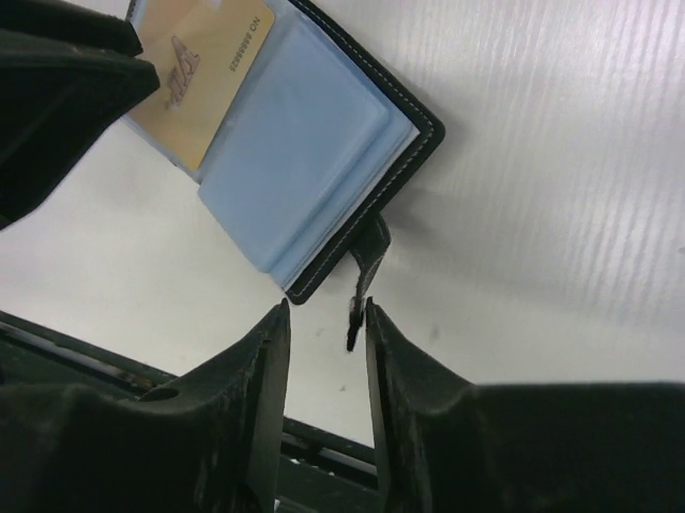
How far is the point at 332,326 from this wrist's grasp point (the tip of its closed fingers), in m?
0.073

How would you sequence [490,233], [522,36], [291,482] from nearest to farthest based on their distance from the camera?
1. [522,36]
2. [490,233]
3. [291,482]

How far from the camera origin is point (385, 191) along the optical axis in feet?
0.547

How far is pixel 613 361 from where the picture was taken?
171 millimetres

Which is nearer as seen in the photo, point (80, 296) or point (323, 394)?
point (323, 394)

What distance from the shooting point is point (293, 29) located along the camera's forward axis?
0.541 ft

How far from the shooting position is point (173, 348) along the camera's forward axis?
27.9cm

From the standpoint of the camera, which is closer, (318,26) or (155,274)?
(318,26)

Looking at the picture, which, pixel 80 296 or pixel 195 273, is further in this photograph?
pixel 80 296

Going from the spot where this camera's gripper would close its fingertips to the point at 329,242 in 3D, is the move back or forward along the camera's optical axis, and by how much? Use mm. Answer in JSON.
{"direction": "forward", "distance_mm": 34}

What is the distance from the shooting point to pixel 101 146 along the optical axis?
9.42 inches

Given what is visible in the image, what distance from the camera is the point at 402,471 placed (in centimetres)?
6.3

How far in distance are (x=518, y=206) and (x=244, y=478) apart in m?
0.138

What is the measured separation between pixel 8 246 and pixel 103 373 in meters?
0.119

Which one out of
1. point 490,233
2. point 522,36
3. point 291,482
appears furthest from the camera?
point 291,482

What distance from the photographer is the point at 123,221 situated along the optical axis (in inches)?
10.00

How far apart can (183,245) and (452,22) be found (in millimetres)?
178

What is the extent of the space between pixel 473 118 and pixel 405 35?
0.134ft

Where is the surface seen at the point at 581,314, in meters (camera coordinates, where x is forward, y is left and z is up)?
(0.170, -0.096, -0.023)

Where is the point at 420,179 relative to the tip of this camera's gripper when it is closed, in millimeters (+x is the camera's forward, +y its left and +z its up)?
(27, -37, 53)

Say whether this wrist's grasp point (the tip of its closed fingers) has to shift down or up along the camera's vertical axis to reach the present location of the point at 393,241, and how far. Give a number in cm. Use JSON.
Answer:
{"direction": "up", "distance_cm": 2.8}

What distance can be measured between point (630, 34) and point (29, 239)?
1.192ft

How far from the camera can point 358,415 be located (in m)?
0.236

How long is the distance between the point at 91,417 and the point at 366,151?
0.146m

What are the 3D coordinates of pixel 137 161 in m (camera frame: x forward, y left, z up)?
(0.232, 0.116, 0.054)

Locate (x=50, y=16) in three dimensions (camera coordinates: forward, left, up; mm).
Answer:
(145, 103, 85)

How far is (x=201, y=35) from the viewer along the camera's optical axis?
18.0 cm
